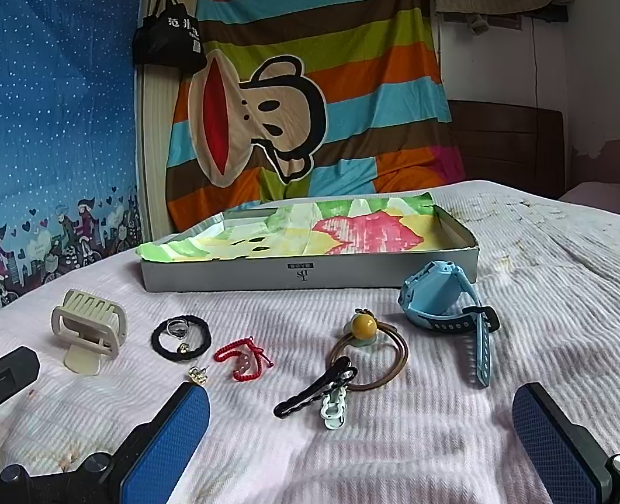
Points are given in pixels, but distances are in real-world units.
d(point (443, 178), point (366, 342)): 1.35 m
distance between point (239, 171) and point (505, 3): 1.58 m
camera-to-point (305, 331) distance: 0.27 m
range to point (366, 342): 0.24 m
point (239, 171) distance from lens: 1.48 m
